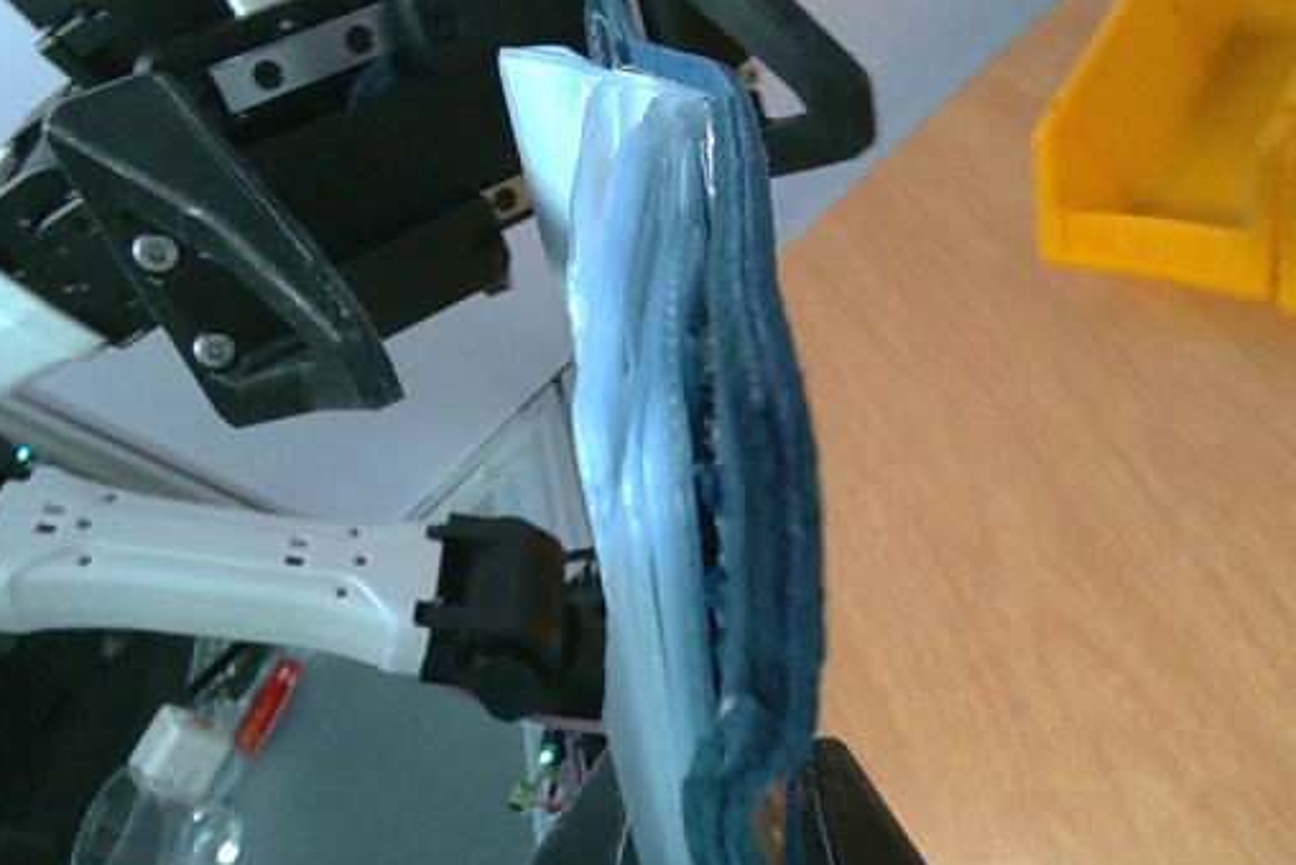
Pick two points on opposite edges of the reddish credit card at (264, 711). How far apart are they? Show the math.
True size ≈ 8.6 cm
Edges: (242, 751), (293, 662)
Size in pixels = sqrt((293 - 242)^2 + (751 - 662)^2) = 103 px
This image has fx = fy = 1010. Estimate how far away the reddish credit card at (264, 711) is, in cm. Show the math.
Distance from the camera = focal length * true size / size in pixels = 1010 * 8.6 / 103 = 84.3 cm
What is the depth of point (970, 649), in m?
0.46
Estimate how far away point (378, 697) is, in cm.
77.0
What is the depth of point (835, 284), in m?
0.65
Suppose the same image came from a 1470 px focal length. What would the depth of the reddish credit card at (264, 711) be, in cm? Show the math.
Distance from the camera = focal length * true size / size in pixels = 1470 * 8.6 / 103 = 122.7 cm
